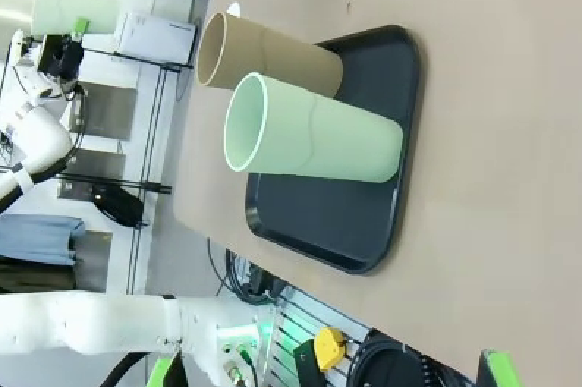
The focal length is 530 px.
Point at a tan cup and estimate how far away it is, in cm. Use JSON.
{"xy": [236, 46], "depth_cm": 53.1}
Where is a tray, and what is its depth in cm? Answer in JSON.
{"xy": [340, 222], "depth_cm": 59.3}
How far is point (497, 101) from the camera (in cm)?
42.1
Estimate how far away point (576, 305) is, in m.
0.342
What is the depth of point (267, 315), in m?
0.999
